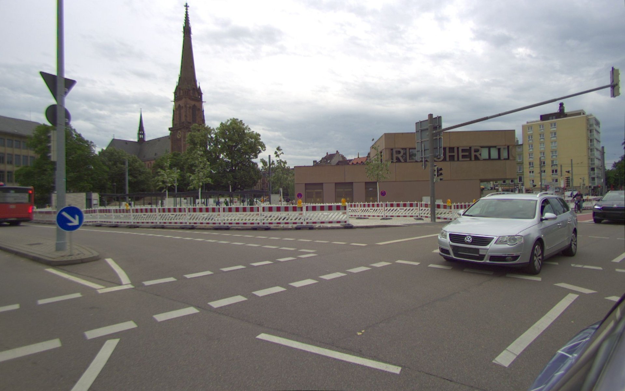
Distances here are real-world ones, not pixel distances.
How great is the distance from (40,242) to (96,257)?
14.7 feet

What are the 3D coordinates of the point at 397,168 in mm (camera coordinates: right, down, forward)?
(8805, -2167, 31949)

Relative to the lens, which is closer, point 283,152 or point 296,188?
point 283,152

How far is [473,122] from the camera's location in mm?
17280

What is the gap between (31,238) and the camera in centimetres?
1172

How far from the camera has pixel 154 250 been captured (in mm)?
9055

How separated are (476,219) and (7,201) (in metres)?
30.0

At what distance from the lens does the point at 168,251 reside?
29.0 feet

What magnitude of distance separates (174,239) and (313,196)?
21682 millimetres

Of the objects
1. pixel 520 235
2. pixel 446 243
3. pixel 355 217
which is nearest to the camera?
pixel 520 235

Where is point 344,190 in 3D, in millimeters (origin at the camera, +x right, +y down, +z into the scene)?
(3666, -163, 32377)

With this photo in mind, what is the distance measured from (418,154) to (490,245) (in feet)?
50.6

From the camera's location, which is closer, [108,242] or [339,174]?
[108,242]

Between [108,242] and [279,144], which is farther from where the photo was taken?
[279,144]

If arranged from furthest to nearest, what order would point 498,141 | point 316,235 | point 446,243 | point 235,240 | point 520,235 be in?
point 498,141 > point 316,235 > point 235,240 > point 446,243 > point 520,235

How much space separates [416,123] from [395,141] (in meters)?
11.6

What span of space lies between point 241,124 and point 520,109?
70512 mm

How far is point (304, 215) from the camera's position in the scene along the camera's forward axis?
970 inches

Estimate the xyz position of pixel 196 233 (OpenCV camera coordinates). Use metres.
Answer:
(-4.76, 1.72, 13.79)

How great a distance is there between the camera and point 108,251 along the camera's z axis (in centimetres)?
899

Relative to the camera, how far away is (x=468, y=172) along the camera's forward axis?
3176 centimetres

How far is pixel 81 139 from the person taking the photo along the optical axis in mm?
78261

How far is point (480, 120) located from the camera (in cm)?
1698
